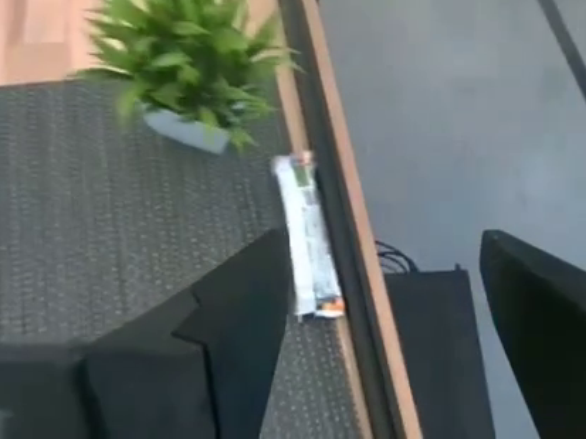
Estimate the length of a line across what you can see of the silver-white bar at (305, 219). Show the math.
Real size ≈ 13.4 cm
Endpoints: (295, 155), (321, 316)
Size in pixels = √((321 - 295)² + (316 - 155)²) = 163 px
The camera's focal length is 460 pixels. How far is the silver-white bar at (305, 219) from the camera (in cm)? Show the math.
Depth = focal length · real size / size in pixels = 460 · 13.4 / 163 = 37.8 cm
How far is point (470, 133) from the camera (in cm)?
144.9
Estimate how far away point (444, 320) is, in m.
0.712
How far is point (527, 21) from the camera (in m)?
1.704
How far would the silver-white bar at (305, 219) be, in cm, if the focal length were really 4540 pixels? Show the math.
Depth = focal length · real size / size in pixels = 4540 · 13.4 / 163 = 373.2 cm
